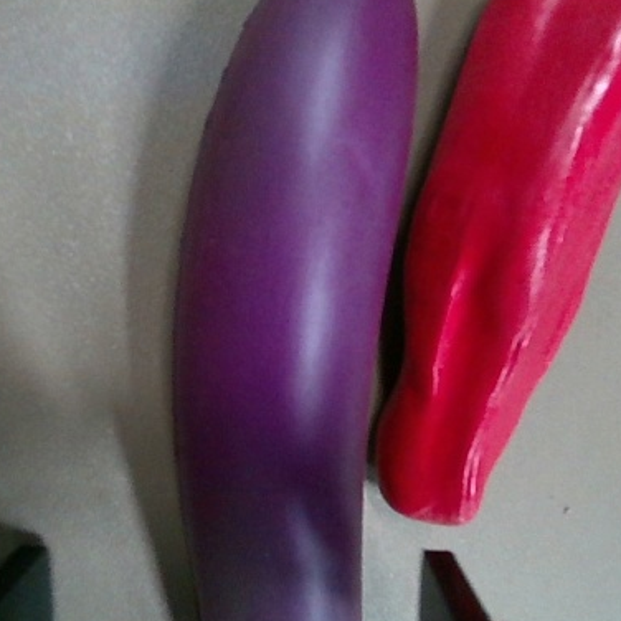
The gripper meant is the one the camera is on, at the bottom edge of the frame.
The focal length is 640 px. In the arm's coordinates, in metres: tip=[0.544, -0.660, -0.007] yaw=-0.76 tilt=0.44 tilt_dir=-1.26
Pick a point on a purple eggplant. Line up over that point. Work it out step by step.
Purple eggplant: at (303, 154)
Spot straight below the gripper: (237, 597)
Offset right in the picture ≈ 0.005 m
Offset up in the picture ≈ 0.108 m
Picture right, in the arm's axes = (cos(yaw), sin(yaw)) = (cos(-0.76), sin(-0.76)) = (0.725, -0.689)
Picture up, in the arm's axes = (-sin(yaw), cos(yaw)) = (0.689, 0.725)
Move = offset right × picture right + offset up × picture up = 0.005 × (0.725, -0.689) + 0.108 × (0.689, 0.725) = (0.078, 0.075) m
Target = tip + move = (0.544, -0.660) + (0.078, 0.075) = (0.622, -0.585) m
Distance to move = √(0.078² + 0.075²) = 0.108 m
Lined up already (within 0.02 m)? 0.108 ≥ 0.02, so no
